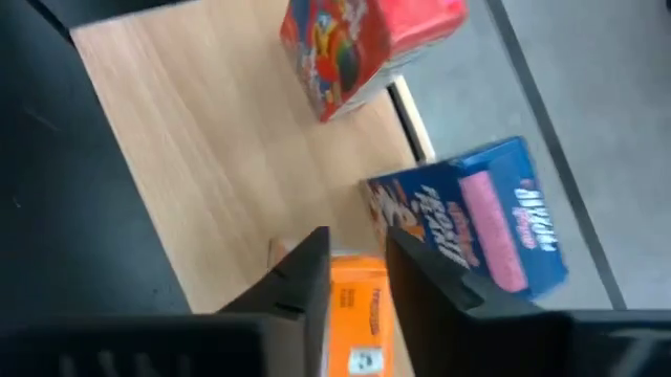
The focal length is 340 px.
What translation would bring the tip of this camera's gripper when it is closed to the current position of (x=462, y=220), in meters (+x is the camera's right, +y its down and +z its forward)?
(0.049, -0.003, 0.047)

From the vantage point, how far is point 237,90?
0.244m

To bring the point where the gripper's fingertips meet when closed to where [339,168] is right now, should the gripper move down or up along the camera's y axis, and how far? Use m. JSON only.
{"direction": "up", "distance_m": 0.033}

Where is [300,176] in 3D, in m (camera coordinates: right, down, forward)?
(-0.025, -0.008, 0.252)

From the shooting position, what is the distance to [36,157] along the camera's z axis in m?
0.246

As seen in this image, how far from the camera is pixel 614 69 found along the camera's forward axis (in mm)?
1590

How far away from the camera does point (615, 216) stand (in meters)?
1.531

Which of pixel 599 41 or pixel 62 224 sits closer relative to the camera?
pixel 62 224

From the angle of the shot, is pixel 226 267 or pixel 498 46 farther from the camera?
pixel 498 46

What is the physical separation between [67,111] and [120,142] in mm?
72

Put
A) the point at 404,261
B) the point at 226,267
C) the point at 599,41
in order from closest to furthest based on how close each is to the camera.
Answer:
the point at 404,261, the point at 226,267, the point at 599,41

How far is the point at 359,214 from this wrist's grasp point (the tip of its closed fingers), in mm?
153

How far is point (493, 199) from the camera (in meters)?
0.148

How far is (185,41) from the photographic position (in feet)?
0.777

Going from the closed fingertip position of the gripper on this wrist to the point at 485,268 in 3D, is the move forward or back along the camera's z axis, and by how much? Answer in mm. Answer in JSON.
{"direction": "forward", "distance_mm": 44}

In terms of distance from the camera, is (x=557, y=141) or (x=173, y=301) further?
(x=557, y=141)

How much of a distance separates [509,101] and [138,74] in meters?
1.485

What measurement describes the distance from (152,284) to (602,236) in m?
1.826

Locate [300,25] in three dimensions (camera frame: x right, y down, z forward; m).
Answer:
(-0.021, -0.101, 0.214)

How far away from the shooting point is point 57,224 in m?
0.246

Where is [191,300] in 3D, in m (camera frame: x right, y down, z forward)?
(-0.095, 0.076, 0.228)

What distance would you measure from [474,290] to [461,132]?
4.502 feet

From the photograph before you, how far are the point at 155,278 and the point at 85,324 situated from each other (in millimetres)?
257

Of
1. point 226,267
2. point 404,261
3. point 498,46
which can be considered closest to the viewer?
point 404,261

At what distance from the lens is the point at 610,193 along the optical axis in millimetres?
1532

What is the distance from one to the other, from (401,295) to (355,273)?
42 millimetres

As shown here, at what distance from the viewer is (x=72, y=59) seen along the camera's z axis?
10.09 inches
